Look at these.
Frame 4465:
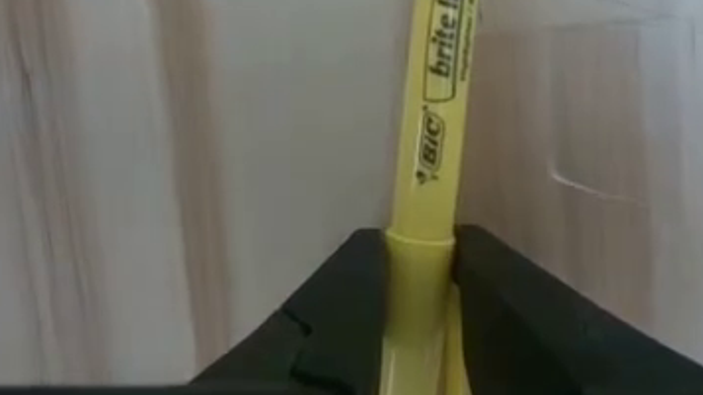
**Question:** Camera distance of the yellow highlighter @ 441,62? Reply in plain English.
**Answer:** Along the camera's viewing axis, the yellow highlighter @ 441,62 is 97 mm out.

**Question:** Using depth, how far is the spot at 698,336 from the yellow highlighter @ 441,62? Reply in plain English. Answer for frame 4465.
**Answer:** From the spot at 698,336 to the yellow highlighter @ 441,62 it is 63 mm.

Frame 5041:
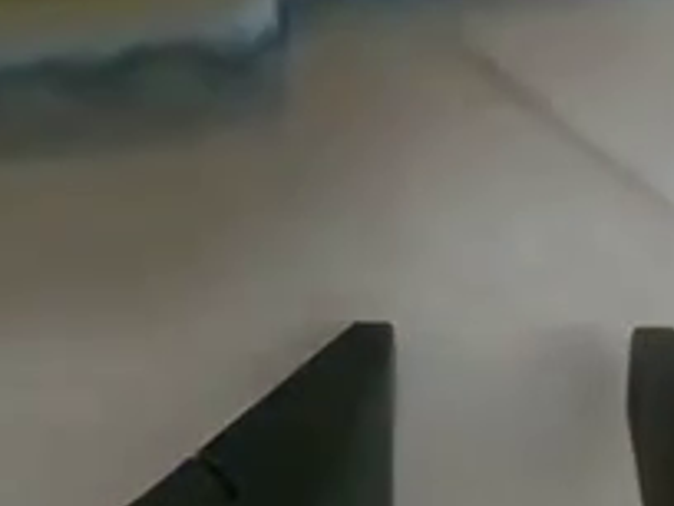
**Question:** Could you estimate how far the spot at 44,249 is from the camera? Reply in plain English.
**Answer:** Looking through the camera, the spot at 44,249 is about 99 mm away.

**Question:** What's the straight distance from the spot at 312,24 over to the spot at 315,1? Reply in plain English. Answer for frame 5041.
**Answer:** The real-world distance between the spot at 312,24 and the spot at 315,1 is approximately 3 mm.

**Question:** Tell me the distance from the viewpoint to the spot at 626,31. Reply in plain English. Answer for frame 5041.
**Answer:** The photo places the spot at 626,31 at a depth of 108 mm.

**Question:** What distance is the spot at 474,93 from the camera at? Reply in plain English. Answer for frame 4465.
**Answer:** From the lens, the spot at 474,93 is about 103 mm away.

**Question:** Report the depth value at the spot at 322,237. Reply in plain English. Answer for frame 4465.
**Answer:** Looking through the camera, the spot at 322,237 is about 113 mm away.

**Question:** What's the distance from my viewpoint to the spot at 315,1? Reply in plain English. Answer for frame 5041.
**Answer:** Looking through the camera, the spot at 315,1 is about 106 mm away.

